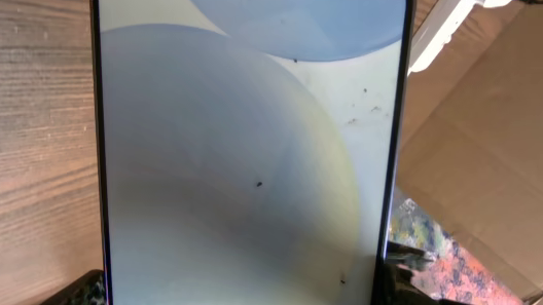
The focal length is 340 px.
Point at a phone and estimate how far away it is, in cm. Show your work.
Position in the image: (251, 72)
Edges: (99, 169), (394, 169)
Apparent size = 394 - 99 = 295 px
Real size: about 7.2 cm
Depth = focal length * real size / apparent size = 340 * 7.2 / 295 = 8.3 cm
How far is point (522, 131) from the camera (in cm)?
73.1
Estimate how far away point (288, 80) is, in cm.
7.6
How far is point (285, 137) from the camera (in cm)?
8.0
